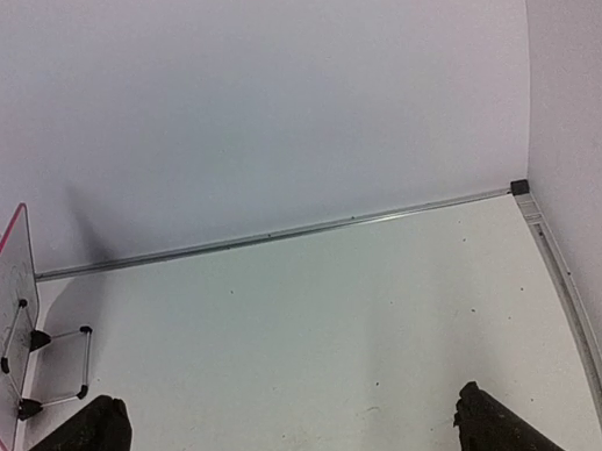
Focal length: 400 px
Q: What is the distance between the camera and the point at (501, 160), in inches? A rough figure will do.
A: 23 inches.
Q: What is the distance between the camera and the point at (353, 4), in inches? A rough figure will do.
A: 18 inches.
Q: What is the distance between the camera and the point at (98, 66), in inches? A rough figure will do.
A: 21 inches.
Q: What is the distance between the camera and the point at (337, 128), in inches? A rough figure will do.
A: 23 inches.
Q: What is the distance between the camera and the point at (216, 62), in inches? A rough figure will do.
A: 20 inches.
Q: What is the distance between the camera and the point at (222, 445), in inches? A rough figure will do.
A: 17 inches.
